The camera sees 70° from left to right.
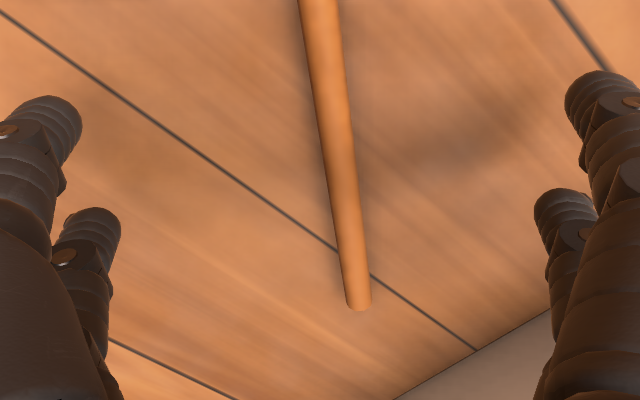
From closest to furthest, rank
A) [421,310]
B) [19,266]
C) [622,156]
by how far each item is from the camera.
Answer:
[19,266] < [622,156] < [421,310]

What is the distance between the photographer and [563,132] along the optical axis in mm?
167

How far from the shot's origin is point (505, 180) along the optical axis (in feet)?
0.59

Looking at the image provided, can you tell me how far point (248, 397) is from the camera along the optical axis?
0.26 m

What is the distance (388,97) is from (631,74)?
0.08 meters

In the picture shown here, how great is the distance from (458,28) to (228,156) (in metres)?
0.09

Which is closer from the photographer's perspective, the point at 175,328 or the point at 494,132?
the point at 494,132

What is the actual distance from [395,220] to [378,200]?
0.01 meters

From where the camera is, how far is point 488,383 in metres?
0.22

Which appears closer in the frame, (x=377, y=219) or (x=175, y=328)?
(x=377, y=219)

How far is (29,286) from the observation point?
0.06 metres

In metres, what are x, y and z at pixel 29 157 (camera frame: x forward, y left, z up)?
(0.095, 0.061, 0.009)

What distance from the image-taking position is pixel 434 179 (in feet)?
0.58

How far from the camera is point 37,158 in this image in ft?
0.32

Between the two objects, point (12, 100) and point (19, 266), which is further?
point (12, 100)

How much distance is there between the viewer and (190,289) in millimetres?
211

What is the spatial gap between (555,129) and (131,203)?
0.17 m

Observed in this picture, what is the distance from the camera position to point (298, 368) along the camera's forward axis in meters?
0.24

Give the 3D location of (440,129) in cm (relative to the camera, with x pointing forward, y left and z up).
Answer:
(16.6, -4.4, 2.6)

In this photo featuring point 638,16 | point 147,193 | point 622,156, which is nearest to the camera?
point 622,156

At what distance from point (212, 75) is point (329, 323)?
0.13 meters

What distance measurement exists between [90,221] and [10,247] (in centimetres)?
7.3

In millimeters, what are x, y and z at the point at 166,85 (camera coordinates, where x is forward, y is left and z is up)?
(156, 53, 39)
